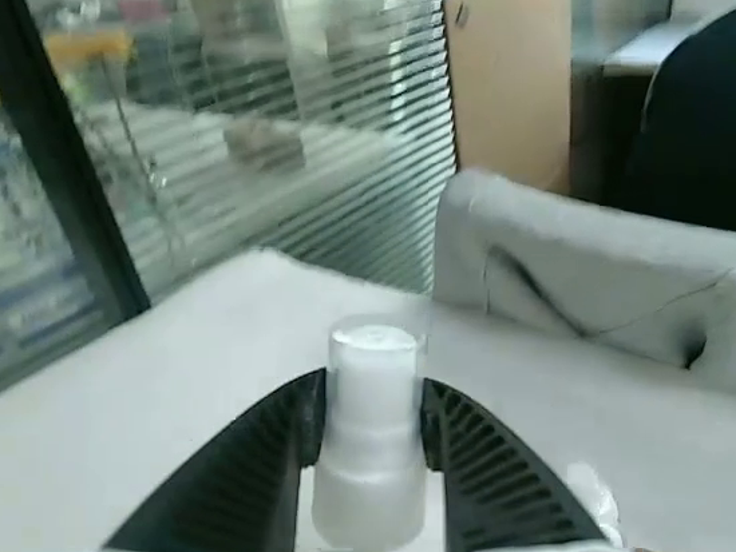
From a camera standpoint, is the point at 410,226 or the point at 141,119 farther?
the point at 410,226

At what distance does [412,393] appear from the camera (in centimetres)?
12.9

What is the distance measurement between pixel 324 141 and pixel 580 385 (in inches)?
19.97

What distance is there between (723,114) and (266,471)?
576mm

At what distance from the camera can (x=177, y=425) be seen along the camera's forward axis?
550 mm

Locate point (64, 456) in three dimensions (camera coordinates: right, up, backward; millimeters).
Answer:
(-266, -159, -543)

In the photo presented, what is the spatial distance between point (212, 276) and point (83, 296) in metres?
0.154

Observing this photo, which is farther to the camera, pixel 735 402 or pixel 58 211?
pixel 58 211

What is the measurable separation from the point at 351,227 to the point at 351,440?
0.800 metres

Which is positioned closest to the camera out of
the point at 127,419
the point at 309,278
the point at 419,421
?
the point at 419,421

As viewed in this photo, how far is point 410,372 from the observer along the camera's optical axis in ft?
0.417

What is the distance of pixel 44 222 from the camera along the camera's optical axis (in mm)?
631

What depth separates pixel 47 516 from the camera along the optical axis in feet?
1.597

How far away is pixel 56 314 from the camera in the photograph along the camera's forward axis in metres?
0.668

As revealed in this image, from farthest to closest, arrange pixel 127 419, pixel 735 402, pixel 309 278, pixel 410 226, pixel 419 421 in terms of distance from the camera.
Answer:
1. pixel 410 226
2. pixel 309 278
3. pixel 127 419
4. pixel 735 402
5. pixel 419 421

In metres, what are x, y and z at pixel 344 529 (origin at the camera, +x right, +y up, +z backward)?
(-0.005, -0.057, -0.135)

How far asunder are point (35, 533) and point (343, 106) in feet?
1.983

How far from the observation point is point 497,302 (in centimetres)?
51.0

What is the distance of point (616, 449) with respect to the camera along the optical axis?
1.378ft

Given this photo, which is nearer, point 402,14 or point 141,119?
point 141,119

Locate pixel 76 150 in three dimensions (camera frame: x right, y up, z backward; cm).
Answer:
(-28.3, 12.2, -61.0)

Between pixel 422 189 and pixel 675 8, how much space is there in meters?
0.863

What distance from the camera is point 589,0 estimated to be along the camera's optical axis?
108.9cm
